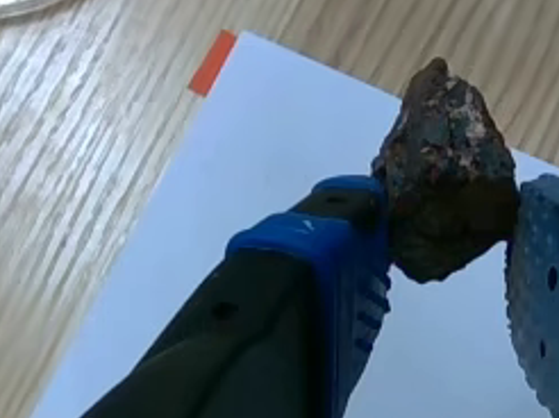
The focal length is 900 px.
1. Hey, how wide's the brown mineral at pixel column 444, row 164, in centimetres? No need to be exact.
2 cm
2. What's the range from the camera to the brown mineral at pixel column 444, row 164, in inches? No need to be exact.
6 in
